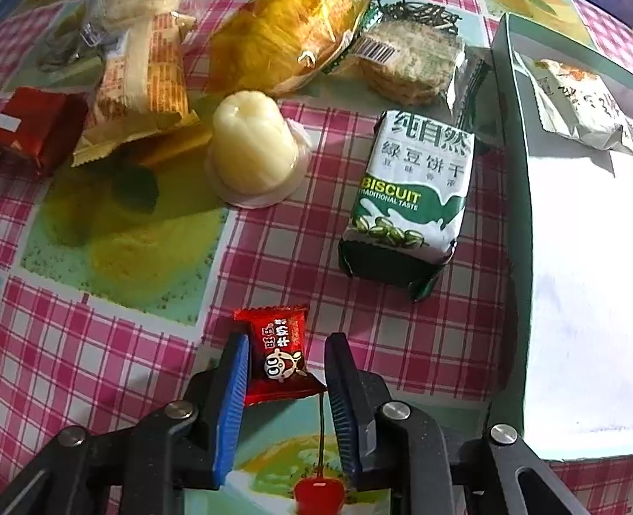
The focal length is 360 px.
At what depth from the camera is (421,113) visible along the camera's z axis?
16.8 cm

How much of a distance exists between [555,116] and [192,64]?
212 millimetres

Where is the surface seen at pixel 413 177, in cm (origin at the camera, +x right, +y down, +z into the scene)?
(3.7, -3.0, 13.1)

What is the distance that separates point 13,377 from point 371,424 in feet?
0.577

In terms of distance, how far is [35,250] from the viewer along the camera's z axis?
148mm

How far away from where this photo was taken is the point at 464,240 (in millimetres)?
151

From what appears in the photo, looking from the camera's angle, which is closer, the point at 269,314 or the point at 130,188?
the point at 269,314

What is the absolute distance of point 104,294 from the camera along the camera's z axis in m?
0.143

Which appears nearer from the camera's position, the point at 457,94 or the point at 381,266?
the point at 381,266

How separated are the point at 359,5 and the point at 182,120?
11.1 cm

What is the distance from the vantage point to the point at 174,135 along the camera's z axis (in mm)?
166

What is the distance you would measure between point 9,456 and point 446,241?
0.230m

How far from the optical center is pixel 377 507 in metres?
0.118

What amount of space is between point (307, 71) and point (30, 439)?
0.223m

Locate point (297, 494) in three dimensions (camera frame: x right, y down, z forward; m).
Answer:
(-0.005, 0.093, 0.119)

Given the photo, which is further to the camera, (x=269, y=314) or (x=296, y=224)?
(x=296, y=224)

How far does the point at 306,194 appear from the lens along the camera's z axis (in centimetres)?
15.7

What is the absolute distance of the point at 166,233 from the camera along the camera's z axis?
0.151 metres

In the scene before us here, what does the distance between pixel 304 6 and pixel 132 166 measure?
0.116 meters

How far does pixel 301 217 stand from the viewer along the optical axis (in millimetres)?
154

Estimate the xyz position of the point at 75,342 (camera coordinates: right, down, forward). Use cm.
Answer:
(-11.0, 4.0, 13.6)
